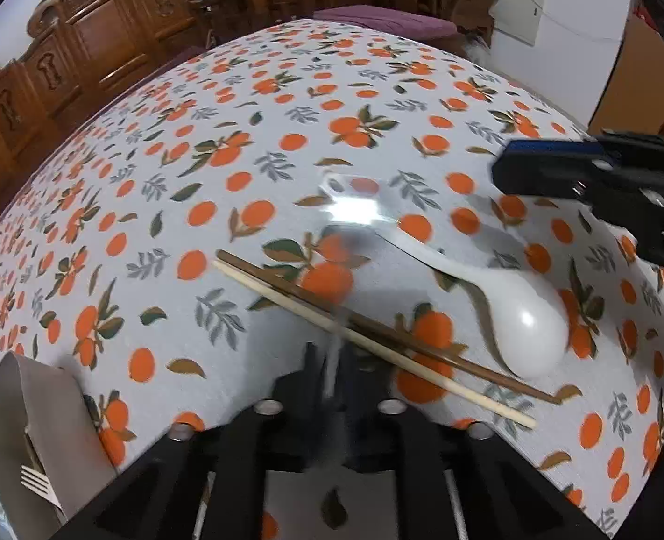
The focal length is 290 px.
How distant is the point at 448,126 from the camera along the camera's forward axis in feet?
0.677

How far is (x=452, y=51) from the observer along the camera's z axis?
77.7 cm

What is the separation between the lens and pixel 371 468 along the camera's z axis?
0.217 feet

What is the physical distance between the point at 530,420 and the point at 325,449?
0.102 metres

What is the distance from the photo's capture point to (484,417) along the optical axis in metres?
0.108

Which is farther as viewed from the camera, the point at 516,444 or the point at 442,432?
the point at 516,444

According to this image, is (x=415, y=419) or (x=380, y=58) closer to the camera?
(x=415, y=419)

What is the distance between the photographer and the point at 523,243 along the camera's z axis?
0.490 feet

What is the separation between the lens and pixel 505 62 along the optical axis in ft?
3.514

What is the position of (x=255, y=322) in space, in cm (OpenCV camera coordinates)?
(-3.9, 2.6, 14.0)

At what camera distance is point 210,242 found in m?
0.166

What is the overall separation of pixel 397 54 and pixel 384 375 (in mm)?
378

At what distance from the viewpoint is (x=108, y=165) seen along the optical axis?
23.5 centimetres

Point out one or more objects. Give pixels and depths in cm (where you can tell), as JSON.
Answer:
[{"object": "utensil holder", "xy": [45, 410]}, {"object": "ceramic spoon", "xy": [527, 317], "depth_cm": 10.5}, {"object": "fork", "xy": [36, 482]}]

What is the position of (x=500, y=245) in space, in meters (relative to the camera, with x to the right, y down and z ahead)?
(0.100, -0.016, 0.150)

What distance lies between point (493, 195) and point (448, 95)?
0.141 m

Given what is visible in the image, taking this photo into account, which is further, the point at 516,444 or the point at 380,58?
the point at 380,58

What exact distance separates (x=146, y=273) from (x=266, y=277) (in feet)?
0.283
